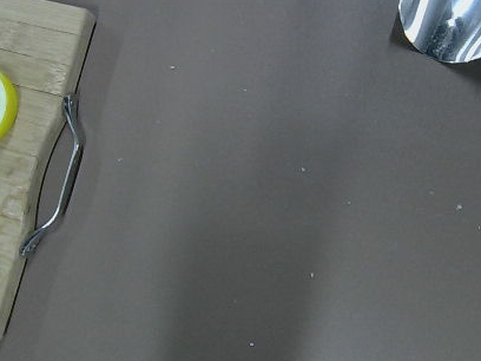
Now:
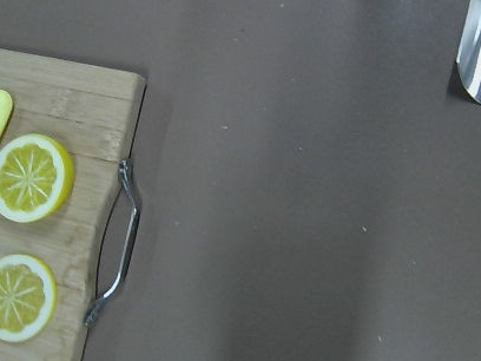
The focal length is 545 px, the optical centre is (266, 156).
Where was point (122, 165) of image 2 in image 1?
[66, 99]
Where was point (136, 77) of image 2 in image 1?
[84, 12]
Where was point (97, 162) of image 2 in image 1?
[41, 95]
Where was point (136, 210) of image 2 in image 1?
[78, 145]
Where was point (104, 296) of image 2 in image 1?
[42, 228]
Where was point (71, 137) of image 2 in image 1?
[16, 69]
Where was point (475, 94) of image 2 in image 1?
[415, 42]
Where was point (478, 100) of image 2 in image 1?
[418, 48]
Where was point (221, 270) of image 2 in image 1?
[161, 207]
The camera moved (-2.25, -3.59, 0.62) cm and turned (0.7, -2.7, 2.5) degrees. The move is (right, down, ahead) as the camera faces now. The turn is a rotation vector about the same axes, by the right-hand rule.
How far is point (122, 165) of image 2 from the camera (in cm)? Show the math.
In image 1: (66, 99)
Lens distortion: small
Without the rotation = (66, 99) rotated by (-0.7, 2.7, -2.5) degrees = (93, 115)
Disparity in y = 115 - 165 = -50 px
Pixels from centre = 115 - 156 = -41 px
Depth = (focal length * move down - pixels from centre * move ahead) / disparity = (545 * (-3.59) - (-41) * 0.62) / (-50) = (-1956.55 - (-25.42)) / (-50) = -1931.13 / (-50) = 38.6 cm
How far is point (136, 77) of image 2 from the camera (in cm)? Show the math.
In image 1: (84, 12)
Lens distortion: small
Without the rotation = (84, 12) rotated by (-0.7, 2.7, -2.5) degrees = (107, 29)
Disparity in y = 29 - 77 = -48 px
Pixels from centre = 29 - 156 = -127 px
Depth = (focal length * move down - pixels from centre * move ahead) / disparity = (545 * (-3.59) - (-127) * 0.62) / (-48) = (-1956.55 - (-78.74)) / (-48) = -1877.81 / (-48) = 39.1 cm
